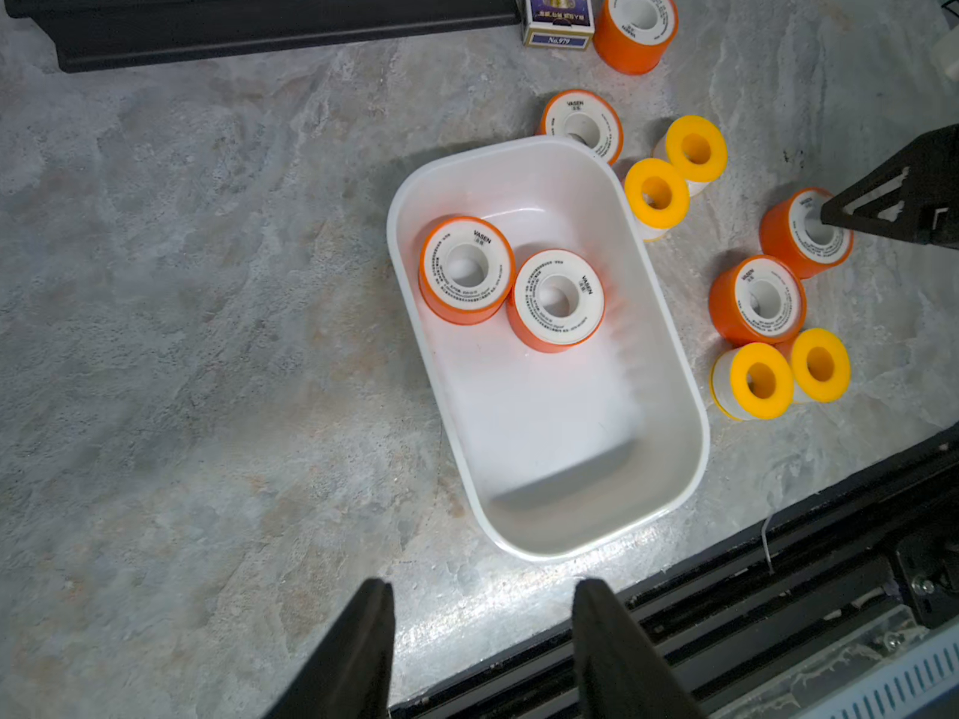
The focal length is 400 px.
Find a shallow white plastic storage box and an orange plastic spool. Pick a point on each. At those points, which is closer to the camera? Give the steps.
Shallow white plastic storage box: pixel (576, 432), depth ~ 31.0 cm
Orange plastic spool: pixel (756, 293), depth ~ 34.7 cm
Compare the depths: 31.0 < 34.7
Answer: shallow white plastic storage box
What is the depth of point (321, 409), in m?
0.285
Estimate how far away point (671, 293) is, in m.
0.342
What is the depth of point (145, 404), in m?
0.269
